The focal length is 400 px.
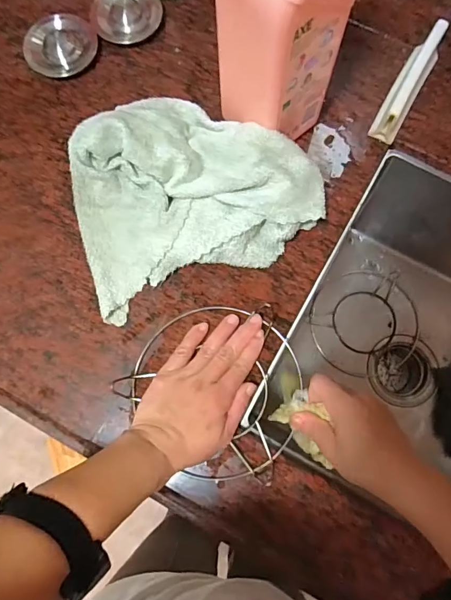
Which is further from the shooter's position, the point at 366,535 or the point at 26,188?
the point at 26,188

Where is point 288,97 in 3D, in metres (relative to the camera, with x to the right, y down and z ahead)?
(0.057, -0.183, 0.366)

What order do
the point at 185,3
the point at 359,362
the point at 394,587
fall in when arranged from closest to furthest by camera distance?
the point at 394,587, the point at 185,3, the point at 359,362

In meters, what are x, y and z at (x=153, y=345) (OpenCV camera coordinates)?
(-0.073, 0.047, 0.416)

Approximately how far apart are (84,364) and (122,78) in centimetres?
33.8

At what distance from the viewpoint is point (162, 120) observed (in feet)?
1.426

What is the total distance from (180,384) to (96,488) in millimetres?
111

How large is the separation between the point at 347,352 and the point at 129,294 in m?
0.369

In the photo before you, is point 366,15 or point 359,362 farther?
point 359,362

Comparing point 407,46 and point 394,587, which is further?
point 407,46

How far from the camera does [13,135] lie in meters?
0.477

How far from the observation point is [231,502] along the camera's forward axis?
381 millimetres

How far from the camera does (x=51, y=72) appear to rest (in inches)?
19.34

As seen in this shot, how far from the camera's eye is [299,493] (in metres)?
0.380

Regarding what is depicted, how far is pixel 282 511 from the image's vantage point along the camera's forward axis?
37.8 cm

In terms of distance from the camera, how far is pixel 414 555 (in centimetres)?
36.4

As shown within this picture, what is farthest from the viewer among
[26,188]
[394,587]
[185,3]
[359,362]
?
[359,362]

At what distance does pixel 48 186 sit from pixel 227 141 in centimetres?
20.7

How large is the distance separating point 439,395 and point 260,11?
0.565 meters

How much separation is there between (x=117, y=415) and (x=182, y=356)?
87 mm

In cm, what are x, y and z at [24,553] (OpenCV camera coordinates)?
(-11.9, 15.1, 24.3)

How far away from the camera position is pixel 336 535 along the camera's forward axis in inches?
14.67

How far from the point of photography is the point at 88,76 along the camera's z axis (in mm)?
491
